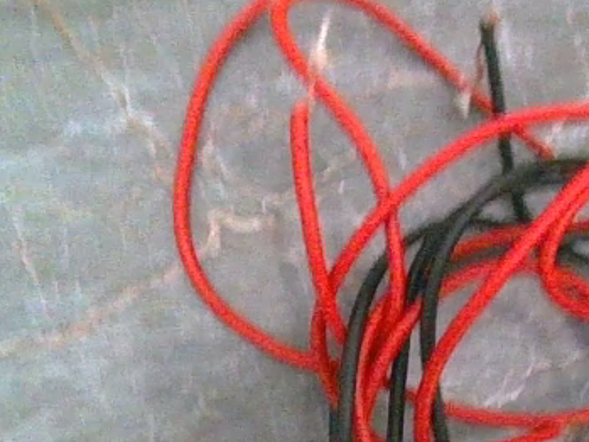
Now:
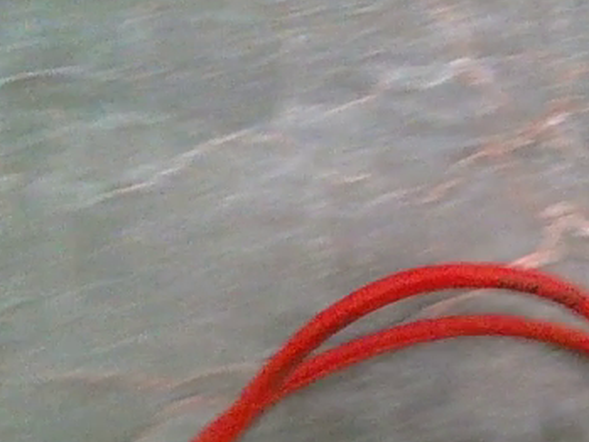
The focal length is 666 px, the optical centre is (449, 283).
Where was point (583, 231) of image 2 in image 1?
[238, 229]
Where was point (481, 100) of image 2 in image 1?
[148, 140]
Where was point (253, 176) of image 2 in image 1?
out of view
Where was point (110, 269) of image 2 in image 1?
out of view
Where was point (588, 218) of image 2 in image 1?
[241, 219]
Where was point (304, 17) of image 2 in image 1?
out of view
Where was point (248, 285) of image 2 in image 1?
out of view
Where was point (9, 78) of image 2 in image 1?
out of view
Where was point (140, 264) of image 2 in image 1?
out of view
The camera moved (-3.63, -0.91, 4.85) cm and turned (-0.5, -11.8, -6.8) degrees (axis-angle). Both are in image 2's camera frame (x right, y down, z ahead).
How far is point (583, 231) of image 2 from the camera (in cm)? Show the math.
Match in image 1: (238, 229)
Lens distortion: small
Corrected for the turn = (238, 229) rotated by (0.5, 11.8, 6.8) degrees = (389, 210)
Parallax in x = 389 - 583 = -194 px
Pixels from centre = 389 - 449 = -60 px
Depth = (focal length · move right - pixels from centre · move ahead) / parallax = (666 · (-3.63) - (-60) · 4.85) / (-194) = (-2417.58 - (-291)) / (-194) = -2126.58 / (-194) = 11.0 cm
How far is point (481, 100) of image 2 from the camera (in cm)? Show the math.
Match in image 1: (148, 140)
Lens distortion: small
Corrected for the turn = (148, 140) rotated by (0.5, 11.8, 6.8) degrees = (318, 119)
Parallax in x = 318 - 481 = -163 px
Pixels from centre = 318 - 449 = -131 px
Depth = (focal length · move right - pixels from centre · move ahead) / parallax = (666 · (-3.63) - (-131) · 4.85) / (-163) = (-2417.58 - (-635.35)) / (-163) = -1782.23 / (-163) = 10.9 cm
